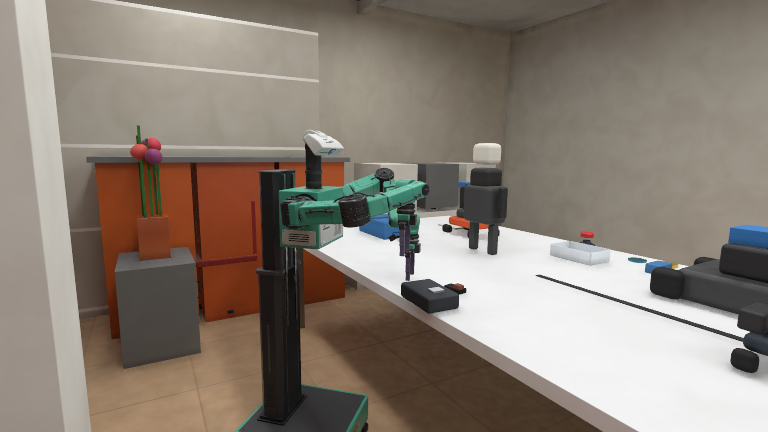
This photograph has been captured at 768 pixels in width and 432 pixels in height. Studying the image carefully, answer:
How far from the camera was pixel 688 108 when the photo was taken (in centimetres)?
467.8

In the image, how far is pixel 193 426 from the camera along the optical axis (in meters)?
2.02

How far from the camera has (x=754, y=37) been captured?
162.94 inches

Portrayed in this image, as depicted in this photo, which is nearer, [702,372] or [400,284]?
[702,372]

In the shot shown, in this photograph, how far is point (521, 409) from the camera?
2183mm

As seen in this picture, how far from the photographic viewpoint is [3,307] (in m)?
0.64

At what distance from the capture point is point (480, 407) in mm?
2197

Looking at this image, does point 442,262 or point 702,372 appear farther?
point 442,262

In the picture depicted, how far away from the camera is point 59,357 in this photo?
703 millimetres

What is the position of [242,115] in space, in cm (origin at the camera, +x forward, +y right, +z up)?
(371.4, -126.9, 90.1)

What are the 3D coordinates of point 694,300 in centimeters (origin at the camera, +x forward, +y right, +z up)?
(163.4, 122.6, -33.4)

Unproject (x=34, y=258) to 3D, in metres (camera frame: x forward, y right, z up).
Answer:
(0.653, -0.551, -0.067)

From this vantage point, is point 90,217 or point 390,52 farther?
point 390,52

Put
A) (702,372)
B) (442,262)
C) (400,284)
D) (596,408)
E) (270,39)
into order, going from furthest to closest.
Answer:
(270,39) → (442,262) → (400,284) → (702,372) → (596,408)

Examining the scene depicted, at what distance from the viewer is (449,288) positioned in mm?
1753

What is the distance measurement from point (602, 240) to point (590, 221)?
12.11 inches

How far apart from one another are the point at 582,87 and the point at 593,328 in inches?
208.87

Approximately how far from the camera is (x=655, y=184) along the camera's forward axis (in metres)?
5.04

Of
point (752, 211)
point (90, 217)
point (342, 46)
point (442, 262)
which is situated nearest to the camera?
point (442, 262)

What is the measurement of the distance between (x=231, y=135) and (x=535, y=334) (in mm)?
3183

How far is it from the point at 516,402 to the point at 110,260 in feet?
9.14

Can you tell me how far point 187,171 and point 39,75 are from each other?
2482mm

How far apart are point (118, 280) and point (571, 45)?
20.101 ft
